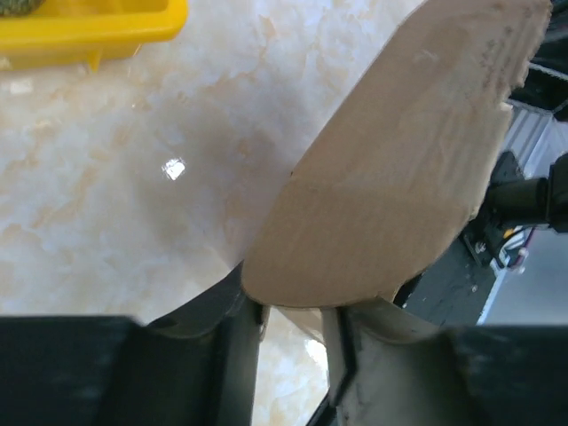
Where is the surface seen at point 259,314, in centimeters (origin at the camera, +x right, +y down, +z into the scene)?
(-1.0, 3.4, 11.8)

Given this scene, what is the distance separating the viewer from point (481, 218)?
44.7cm

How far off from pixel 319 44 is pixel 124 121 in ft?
0.657

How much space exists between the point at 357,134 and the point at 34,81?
7.73 inches

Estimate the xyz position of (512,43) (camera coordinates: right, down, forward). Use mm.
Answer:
(82, -62, 125)

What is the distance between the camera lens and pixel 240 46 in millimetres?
281

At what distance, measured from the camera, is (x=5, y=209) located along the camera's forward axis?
0.188 metres

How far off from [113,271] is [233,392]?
172 millimetres

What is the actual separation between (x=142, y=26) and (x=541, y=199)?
1.490ft

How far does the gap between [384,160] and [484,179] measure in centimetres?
3.0

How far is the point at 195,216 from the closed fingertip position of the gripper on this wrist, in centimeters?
12.0

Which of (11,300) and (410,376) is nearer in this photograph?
(410,376)

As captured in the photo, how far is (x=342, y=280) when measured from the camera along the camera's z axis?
0.092 metres

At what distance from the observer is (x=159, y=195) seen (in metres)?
0.235

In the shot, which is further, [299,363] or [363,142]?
[299,363]

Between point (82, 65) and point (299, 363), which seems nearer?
point (82, 65)

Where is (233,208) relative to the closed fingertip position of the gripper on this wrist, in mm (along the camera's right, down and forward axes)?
(-43, -23, 116)

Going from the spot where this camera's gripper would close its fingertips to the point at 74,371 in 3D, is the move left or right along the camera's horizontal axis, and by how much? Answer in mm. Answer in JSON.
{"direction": "left", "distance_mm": 20}

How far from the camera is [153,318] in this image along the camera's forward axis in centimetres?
22.6

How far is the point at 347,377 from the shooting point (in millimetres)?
71

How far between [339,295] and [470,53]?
0.335 feet

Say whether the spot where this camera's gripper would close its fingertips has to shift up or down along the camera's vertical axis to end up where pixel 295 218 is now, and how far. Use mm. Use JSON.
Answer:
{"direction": "up", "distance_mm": 18}

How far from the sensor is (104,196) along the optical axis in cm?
21.6

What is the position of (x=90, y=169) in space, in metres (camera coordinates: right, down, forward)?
(-0.123, -0.027, 0.212)

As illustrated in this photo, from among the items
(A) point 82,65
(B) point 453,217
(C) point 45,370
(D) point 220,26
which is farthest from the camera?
(D) point 220,26

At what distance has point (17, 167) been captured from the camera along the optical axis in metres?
0.192

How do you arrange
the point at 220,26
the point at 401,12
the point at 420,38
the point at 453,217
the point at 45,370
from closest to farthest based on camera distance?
1. the point at 45,370
2. the point at 453,217
3. the point at 420,38
4. the point at 220,26
5. the point at 401,12
